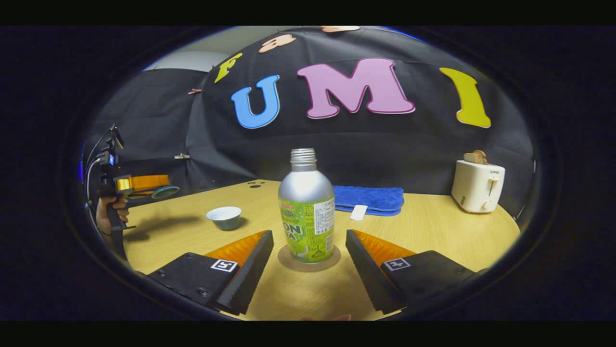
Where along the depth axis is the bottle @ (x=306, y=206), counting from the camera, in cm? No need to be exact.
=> roughly 15 cm
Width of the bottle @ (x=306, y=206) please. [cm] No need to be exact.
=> roughly 6 cm
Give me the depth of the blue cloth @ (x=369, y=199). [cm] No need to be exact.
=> roughly 37 cm
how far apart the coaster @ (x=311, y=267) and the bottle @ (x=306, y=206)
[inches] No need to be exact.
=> roughly 4 in
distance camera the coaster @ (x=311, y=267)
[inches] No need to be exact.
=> roughly 7 in
